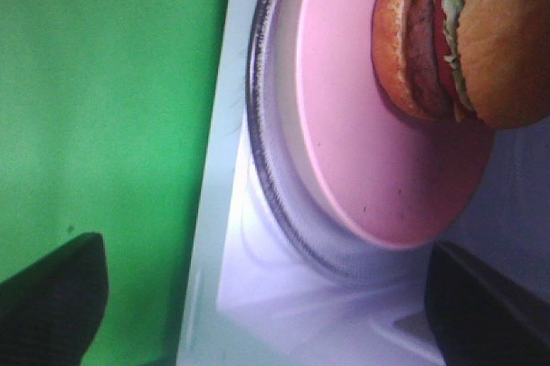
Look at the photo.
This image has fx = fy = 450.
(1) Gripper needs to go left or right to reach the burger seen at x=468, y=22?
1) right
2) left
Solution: 1
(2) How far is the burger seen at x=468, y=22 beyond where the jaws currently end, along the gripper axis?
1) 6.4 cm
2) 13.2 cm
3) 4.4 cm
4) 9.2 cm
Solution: 2
